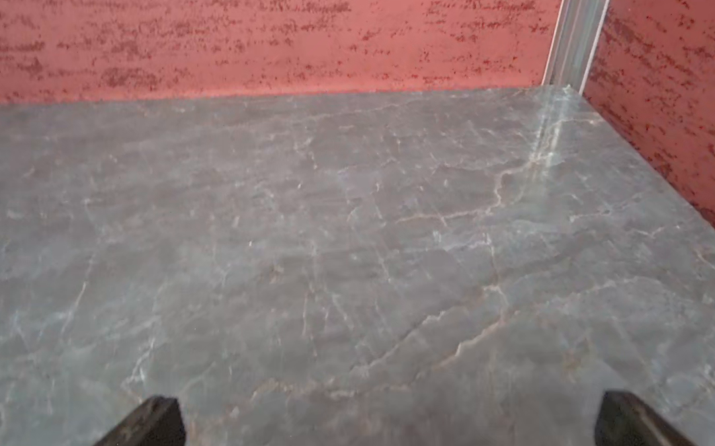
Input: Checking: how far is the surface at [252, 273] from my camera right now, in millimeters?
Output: 281 millimeters.
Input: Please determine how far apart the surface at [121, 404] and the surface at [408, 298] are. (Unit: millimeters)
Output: 150 millimeters.
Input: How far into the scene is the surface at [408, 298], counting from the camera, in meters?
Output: 0.265 meters.
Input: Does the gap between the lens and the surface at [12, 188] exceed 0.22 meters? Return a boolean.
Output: True
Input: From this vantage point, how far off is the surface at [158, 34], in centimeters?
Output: 42.7 centimeters.
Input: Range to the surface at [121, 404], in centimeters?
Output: 22.4 centimeters.
